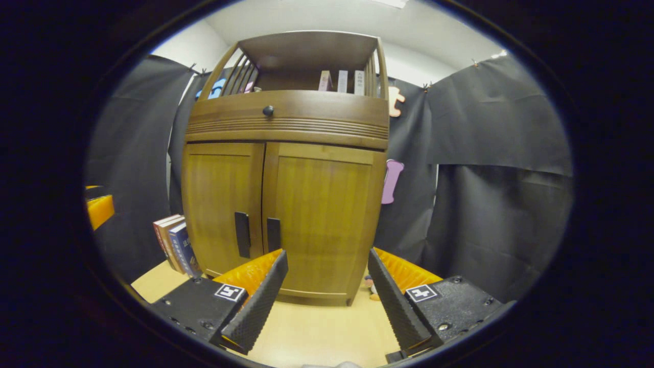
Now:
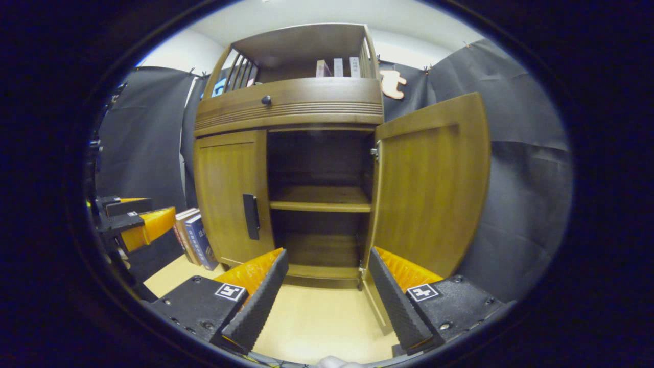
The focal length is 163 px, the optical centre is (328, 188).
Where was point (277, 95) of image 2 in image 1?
[279, 107]
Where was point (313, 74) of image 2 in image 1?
[316, 86]
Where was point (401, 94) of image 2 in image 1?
[398, 112]
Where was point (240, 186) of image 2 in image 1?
[231, 200]
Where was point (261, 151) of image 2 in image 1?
[256, 167]
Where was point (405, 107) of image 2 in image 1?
[401, 126]
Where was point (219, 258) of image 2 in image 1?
[204, 269]
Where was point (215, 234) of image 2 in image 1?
[201, 245]
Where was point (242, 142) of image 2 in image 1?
[237, 155]
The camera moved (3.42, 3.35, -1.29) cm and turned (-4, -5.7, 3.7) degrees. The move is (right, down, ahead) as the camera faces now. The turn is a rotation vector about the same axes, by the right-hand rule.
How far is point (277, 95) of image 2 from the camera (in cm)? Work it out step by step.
Match in image 1: (279, 107)
Lens distortion: too large to triangulate
Estimated depth ≈ 34.6 cm
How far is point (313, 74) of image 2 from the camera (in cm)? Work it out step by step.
Match in image 1: (316, 86)
Lens distortion: too large to triangulate
Estimated depth ≈ 68.5 cm
